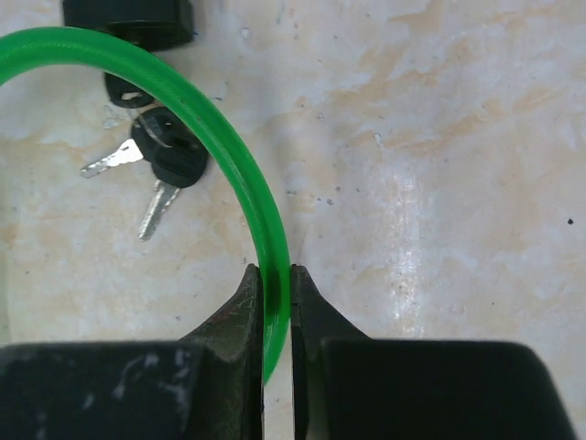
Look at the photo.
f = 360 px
Which has more distance from the camera: the spot at (20, 337) or the spot at (510, 69)? Tell me briefly.
Answer: the spot at (20, 337)
Depth reading at the spot at (449, 62) in m? Tell me briefly.
Answer: Close to 0.173 m.
how far is the spot at (304, 273) from the spot at (102, 101) in real life
(in m) Tell me briefly.
Answer: Just about 0.143 m.
Camera-wise, the spot at (102, 101) or the spot at (328, 333), which is closer? Answer in a sentence.
Answer: The spot at (328, 333) sits closer.
I'd like to know which is nearer the camera: the spot at (368, 319) or the spot at (304, 273). Tell me briefly.
Answer: the spot at (304, 273)
The spot at (449, 62) to the spot at (328, 333), how far in m? Tell me briefly.
Answer: Roughly 0.155 m in a straight line.
